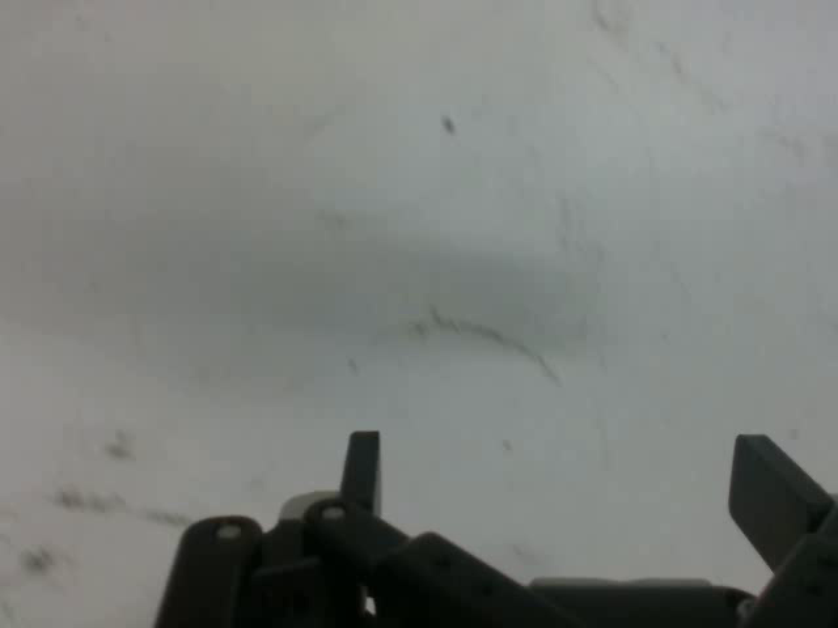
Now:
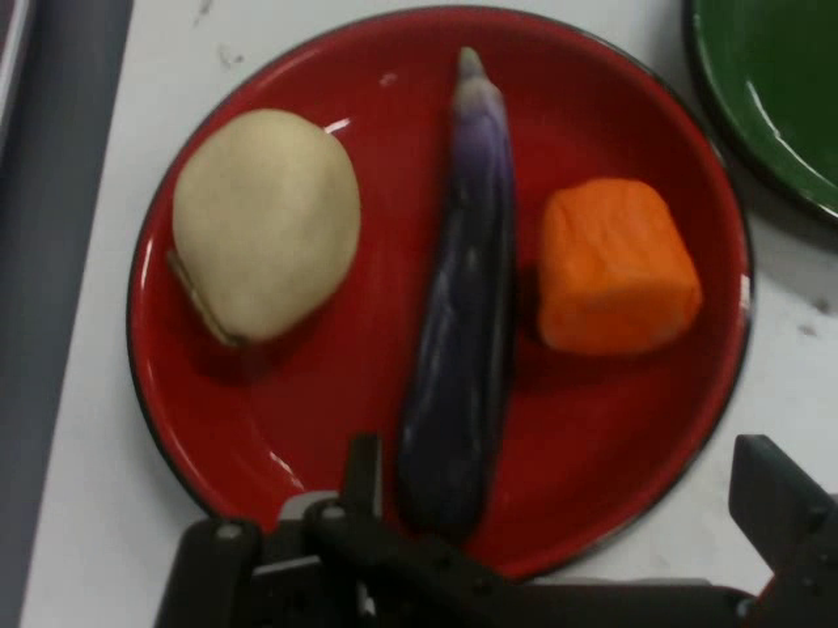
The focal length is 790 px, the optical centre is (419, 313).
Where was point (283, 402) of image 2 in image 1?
out of view
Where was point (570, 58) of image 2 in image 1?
out of view
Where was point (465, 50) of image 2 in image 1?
out of view
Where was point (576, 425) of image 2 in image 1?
out of view
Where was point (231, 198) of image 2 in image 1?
out of view
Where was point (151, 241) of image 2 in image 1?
out of view
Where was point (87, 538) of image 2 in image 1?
out of view
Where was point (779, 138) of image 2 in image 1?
out of view
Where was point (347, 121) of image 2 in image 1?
out of view
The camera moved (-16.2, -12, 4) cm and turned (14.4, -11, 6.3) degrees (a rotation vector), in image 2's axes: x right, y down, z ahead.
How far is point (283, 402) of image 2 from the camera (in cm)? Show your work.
Match in image 1: out of view, so can't triangulate
Depth by eye: about 33.1 cm
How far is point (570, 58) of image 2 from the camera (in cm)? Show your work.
Match in image 1: out of view, so can't triangulate
Depth by eye: about 33.2 cm
